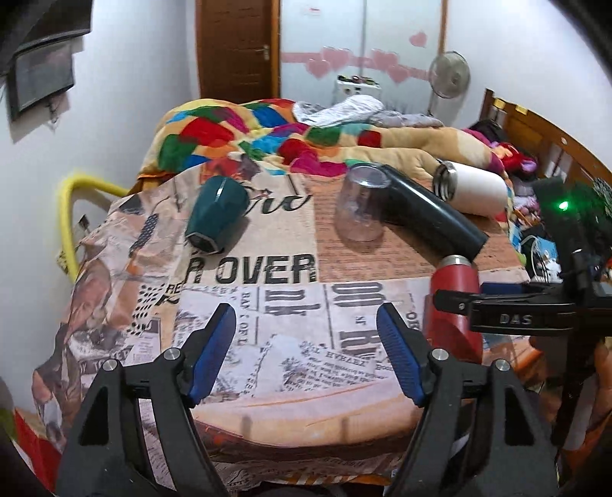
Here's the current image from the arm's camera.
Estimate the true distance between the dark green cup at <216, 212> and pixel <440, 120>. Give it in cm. 235 centimeters.
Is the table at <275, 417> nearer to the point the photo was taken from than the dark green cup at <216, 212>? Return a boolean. True
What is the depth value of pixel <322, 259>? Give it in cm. 28 centimeters.
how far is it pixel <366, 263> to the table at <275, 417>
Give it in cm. 20 centimeters.
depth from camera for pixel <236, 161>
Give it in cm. 50 centimeters.
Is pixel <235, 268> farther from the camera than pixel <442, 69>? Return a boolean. False
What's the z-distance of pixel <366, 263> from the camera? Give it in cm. 28 centimeters.
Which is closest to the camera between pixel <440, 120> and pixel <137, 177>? Pixel <137, 177>.
